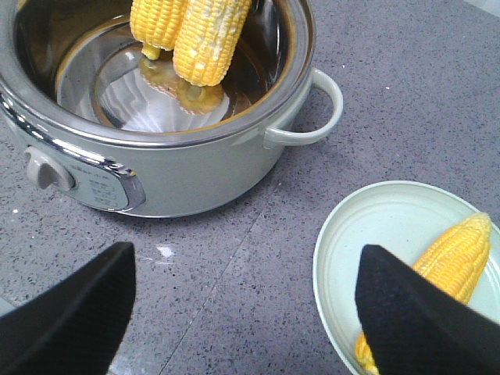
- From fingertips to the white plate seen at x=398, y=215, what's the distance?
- 29 centimeters
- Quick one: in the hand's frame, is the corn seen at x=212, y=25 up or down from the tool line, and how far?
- up 7 centimeters
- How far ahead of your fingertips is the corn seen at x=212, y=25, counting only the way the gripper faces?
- 23 centimeters
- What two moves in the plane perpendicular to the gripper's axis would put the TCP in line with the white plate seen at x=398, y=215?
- right 15 centimeters, down 10 centimeters
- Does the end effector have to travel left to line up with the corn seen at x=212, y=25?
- yes
